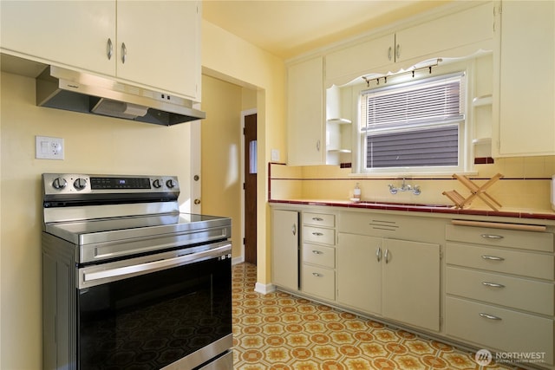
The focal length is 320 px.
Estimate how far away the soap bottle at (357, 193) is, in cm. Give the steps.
Opposite edges: (358, 183), (356, 202)
Actual span ≈ 18.5 cm
Span in the image = √((358 - 356)² + (202 - 183)²) = 19 px
Distance = focal length × actual span / span in the image = 320 × 18.5 / 19 = 311.6 cm
